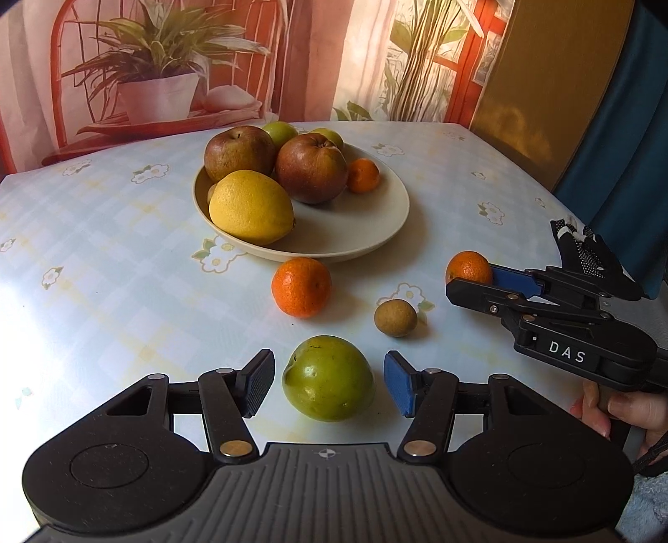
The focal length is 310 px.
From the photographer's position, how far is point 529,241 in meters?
0.314

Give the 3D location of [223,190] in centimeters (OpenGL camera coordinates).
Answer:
(-7.1, 6.3, -20.0)

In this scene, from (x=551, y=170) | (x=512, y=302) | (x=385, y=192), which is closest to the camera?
(x=512, y=302)

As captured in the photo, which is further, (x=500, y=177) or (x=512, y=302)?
(x=500, y=177)

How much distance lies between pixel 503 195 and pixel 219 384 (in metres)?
0.428

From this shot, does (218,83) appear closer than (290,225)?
No

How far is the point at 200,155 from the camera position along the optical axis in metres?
0.327

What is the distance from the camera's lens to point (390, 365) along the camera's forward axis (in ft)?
0.449

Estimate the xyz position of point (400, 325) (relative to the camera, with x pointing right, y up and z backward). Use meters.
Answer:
(0.046, -0.027, -0.194)

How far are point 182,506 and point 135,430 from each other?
0.027 metres

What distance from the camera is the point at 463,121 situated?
2.142 feet

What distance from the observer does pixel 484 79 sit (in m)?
0.569

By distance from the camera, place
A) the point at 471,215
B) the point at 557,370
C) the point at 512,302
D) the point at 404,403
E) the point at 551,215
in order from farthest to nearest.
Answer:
the point at 551,215 > the point at 471,215 > the point at 557,370 > the point at 512,302 > the point at 404,403

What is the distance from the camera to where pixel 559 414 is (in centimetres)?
6.0

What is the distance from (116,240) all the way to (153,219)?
4.0 cm

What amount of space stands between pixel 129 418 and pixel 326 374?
94 mm

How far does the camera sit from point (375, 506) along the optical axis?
0.043m

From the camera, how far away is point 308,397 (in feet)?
0.459

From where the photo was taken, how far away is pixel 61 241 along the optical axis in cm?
21.5

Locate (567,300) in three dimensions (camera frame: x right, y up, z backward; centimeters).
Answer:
(17.7, -1.3, -18.0)

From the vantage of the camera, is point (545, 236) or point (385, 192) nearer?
point (385, 192)

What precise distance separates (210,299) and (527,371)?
9.69 inches

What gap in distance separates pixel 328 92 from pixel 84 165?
1.457 ft
